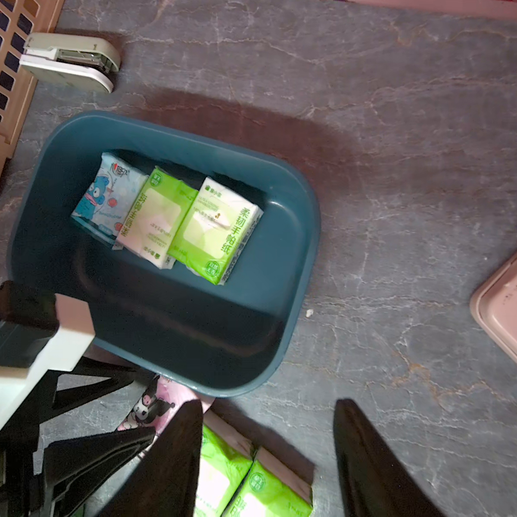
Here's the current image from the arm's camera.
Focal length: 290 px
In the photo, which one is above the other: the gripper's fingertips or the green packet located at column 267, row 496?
The gripper's fingertips.
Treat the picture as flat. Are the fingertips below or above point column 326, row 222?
Below.
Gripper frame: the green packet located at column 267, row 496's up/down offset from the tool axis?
Down 16.8 cm.
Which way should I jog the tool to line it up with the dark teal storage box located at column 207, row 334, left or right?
Left.
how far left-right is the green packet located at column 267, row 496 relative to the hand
Right 0.2 cm.
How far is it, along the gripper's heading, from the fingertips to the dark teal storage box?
14.6 cm.
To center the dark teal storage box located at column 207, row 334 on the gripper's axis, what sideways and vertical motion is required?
Left 5.4 cm, down 9.5 cm.
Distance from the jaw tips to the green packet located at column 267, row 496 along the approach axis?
5.9 cm.
